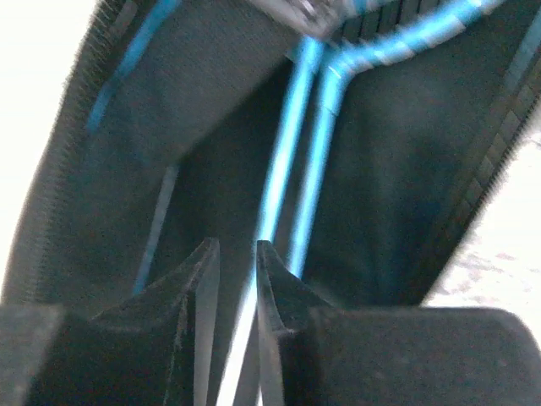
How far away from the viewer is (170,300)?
0.08 metres

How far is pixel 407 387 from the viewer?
0.03m

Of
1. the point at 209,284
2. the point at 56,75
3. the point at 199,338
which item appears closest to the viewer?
the point at 199,338

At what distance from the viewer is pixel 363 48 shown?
23.9cm

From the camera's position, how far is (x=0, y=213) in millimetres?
284

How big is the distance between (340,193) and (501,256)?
10.9cm

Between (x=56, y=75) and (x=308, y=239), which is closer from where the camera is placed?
(x=308, y=239)

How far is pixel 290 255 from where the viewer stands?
242 mm

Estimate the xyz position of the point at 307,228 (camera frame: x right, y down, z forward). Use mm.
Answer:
(24, 17, 241)

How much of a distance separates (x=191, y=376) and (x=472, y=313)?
73 mm

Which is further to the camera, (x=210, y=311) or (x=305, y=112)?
(x=305, y=112)

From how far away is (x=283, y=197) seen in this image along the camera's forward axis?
238mm

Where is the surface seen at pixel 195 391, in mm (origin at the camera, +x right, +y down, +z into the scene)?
(-20, 49, 95)

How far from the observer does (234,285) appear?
9.44 inches

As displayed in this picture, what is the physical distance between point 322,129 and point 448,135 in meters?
0.08

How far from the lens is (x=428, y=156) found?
234mm

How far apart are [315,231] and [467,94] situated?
0.13 metres
